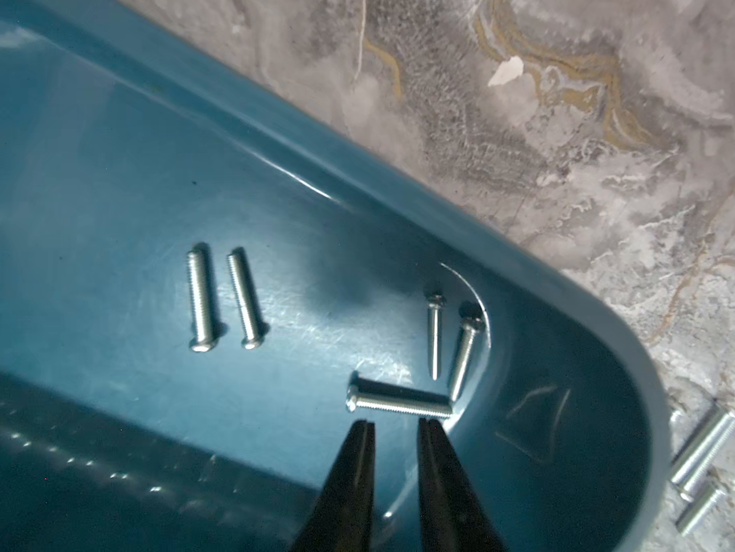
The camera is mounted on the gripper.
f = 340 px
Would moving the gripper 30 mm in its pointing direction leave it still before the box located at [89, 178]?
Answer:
Yes.
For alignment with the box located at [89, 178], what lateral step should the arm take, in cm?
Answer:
Left: 10.2 cm.
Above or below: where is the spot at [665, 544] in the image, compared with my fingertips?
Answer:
Below.
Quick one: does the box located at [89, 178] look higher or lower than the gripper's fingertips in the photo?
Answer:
Higher.
